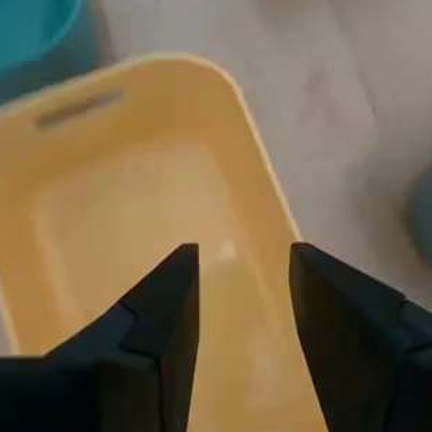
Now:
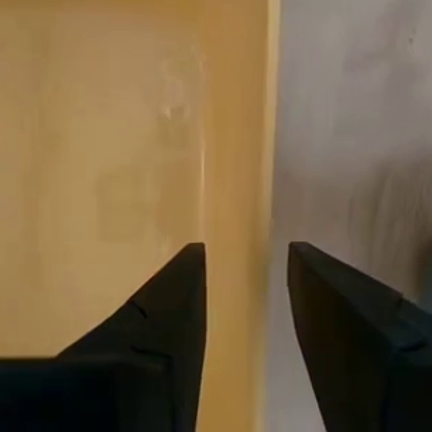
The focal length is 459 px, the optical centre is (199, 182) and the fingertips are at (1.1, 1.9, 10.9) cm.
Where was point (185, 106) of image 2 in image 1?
[208, 182]
